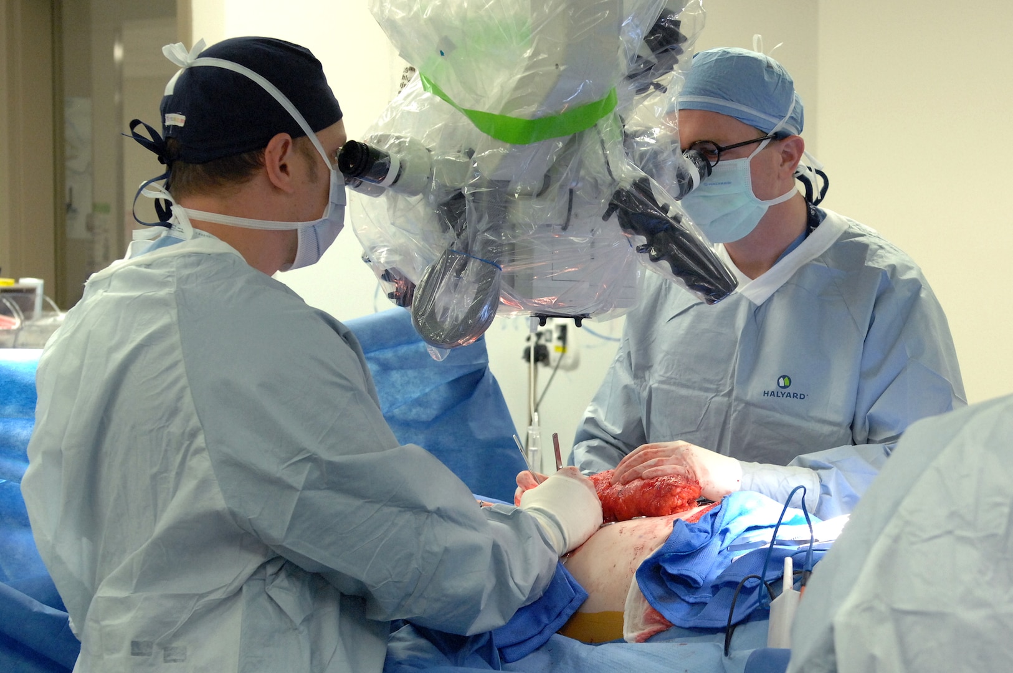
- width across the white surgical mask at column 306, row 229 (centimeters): 15.8
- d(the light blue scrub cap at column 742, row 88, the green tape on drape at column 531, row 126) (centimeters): 58.5
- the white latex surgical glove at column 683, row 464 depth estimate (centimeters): 153.9
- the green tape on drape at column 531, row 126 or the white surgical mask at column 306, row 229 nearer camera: green tape on drape
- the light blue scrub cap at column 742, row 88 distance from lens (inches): 64.2
